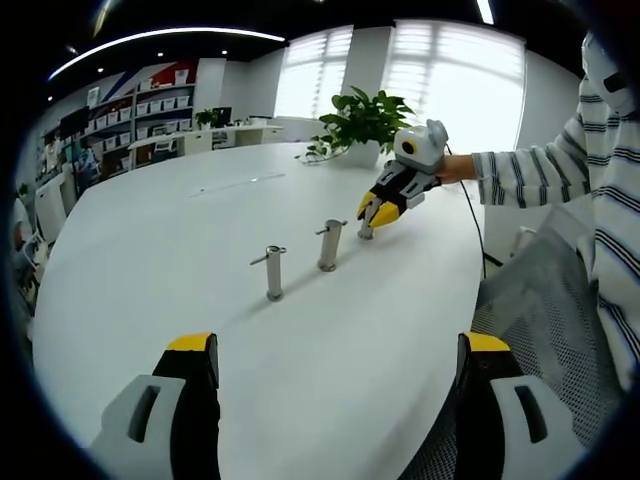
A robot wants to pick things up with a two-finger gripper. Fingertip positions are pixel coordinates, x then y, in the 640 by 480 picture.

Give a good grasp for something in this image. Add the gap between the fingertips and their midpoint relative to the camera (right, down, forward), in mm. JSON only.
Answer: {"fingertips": [[313, 240], [341, 254]], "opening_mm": 41, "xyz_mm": [-8, 4, 255]}

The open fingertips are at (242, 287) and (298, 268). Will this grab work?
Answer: Yes

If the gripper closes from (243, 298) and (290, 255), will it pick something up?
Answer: Yes

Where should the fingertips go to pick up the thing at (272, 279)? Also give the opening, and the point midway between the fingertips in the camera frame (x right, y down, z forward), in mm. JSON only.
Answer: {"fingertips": [[248, 288], [289, 263]], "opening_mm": 55, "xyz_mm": [-63, 31, 202]}

